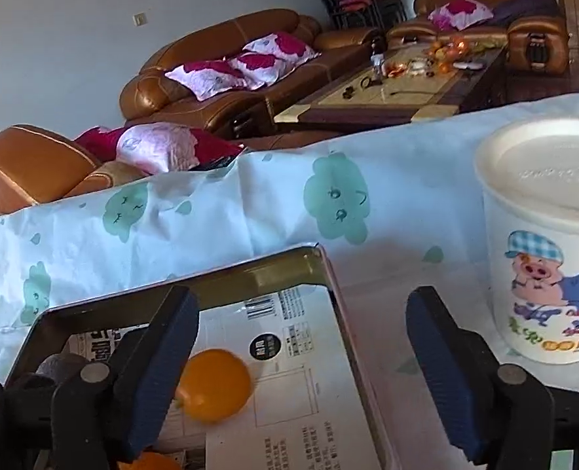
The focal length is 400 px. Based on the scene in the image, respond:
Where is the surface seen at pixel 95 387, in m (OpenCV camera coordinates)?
(-0.041, 0.034, 0.075)

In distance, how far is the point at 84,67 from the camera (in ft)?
7.352

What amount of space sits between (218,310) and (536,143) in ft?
0.676

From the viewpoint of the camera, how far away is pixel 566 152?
0.496 ft

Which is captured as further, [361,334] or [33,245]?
[33,245]

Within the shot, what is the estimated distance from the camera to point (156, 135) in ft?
4.482

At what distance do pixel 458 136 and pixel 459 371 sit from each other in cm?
22.5

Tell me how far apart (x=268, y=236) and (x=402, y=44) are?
3.212 meters

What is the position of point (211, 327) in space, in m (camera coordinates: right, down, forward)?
(-0.049, 0.059, 0.248)

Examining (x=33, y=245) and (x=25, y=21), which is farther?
(x=25, y=21)

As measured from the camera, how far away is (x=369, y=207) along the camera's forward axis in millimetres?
266

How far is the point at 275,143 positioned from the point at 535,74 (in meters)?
2.310

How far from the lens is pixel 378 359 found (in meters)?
0.204

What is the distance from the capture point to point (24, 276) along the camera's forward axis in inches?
12.93

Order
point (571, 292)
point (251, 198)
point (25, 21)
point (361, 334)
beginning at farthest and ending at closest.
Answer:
point (25, 21)
point (251, 198)
point (361, 334)
point (571, 292)

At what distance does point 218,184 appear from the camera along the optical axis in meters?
0.302

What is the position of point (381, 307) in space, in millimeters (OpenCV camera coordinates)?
(54, 44, 234)

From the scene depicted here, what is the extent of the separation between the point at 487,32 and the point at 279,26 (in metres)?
1.746

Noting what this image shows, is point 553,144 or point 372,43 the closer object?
point 553,144

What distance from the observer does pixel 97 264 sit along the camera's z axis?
312mm

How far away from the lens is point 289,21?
3.223 meters

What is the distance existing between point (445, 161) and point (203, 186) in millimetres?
182

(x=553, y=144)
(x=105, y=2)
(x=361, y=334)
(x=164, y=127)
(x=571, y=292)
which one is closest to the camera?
(x=571, y=292)
